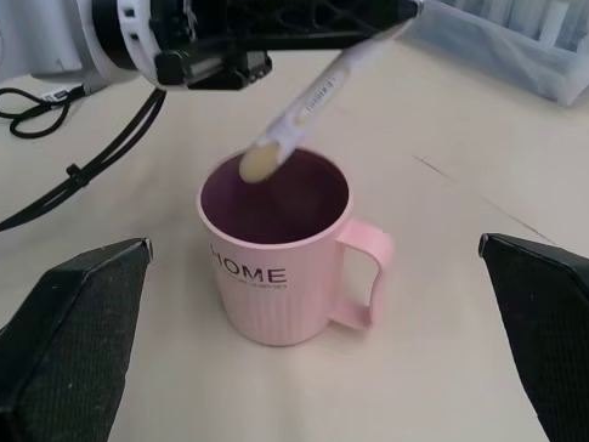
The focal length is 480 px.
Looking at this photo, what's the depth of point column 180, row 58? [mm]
It's 179 millimetres away.

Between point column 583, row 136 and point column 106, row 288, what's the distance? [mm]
Around 472 millimetres.

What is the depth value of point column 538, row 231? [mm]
351 millimetres.

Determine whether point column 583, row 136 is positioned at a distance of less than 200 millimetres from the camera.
no

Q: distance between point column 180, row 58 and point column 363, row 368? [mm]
Roughly 199 millimetres in a straight line.

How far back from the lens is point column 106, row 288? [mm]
It's 80 millimetres away.

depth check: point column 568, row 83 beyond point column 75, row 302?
yes

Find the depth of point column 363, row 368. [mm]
Depth: 283 millimetres.

